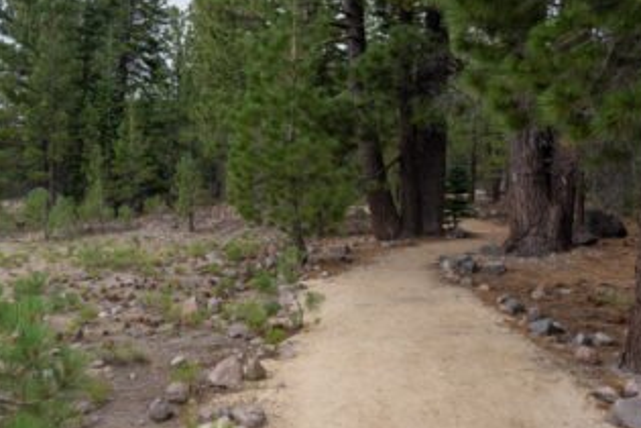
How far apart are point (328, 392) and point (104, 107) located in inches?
865

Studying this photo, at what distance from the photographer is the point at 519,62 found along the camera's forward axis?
14.1 feet

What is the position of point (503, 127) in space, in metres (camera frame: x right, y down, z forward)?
(1.47, -0.72, 4.82)

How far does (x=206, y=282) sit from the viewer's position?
9.22 meters

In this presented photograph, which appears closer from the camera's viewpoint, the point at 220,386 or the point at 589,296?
the point at 220,386

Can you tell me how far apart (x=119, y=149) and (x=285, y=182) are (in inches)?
518

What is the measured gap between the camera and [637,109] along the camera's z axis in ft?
12.8

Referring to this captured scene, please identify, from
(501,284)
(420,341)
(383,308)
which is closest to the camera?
(420,341)

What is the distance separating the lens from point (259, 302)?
23.9 ft

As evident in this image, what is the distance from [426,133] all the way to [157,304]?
24.7ft

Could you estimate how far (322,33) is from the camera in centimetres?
935

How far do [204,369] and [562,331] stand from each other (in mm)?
3720

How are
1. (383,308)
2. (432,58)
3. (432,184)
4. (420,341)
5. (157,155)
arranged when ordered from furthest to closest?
(157,155), (432,184), (432,58), (383,308), (420,341)

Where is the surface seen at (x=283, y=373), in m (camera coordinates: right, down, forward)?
(-0.37, 1.48, 5.03)

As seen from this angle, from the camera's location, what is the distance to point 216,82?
59.1 feet

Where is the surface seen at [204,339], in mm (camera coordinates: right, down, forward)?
(-1364, 1437, 6104)

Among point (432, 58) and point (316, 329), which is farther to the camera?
point (432, 58)

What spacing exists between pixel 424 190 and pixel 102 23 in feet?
65.8

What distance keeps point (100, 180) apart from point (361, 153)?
11470 millimetres

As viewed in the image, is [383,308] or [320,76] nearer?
[383,308]

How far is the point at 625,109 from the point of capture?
391 centimetres

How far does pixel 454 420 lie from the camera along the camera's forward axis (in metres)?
4.10

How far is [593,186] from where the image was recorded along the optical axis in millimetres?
10410
